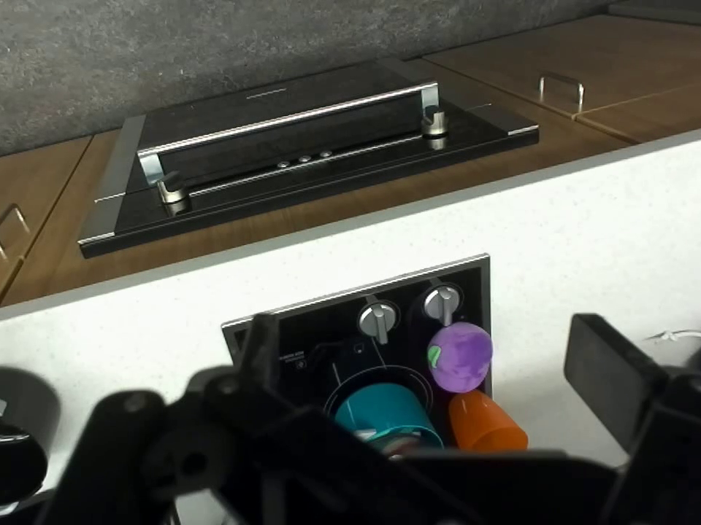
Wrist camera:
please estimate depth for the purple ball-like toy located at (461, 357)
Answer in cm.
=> approximately 57.6 cm
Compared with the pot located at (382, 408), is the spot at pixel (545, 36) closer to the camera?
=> nope
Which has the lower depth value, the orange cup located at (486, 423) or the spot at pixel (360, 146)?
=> the orange cup located at (486, 423)
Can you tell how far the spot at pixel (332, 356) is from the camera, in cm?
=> approximately 60.9 cm
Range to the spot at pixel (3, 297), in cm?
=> approximately 58.6 cm
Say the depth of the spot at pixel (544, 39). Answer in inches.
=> approximately 46.1 in
